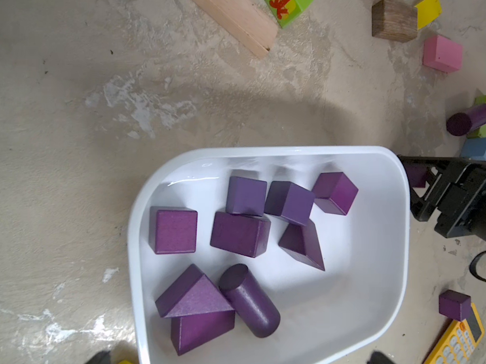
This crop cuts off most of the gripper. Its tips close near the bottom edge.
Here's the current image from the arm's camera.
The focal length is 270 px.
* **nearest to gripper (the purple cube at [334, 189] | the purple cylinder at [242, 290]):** purple cylinder
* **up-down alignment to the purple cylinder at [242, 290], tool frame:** down by 6.0 cm
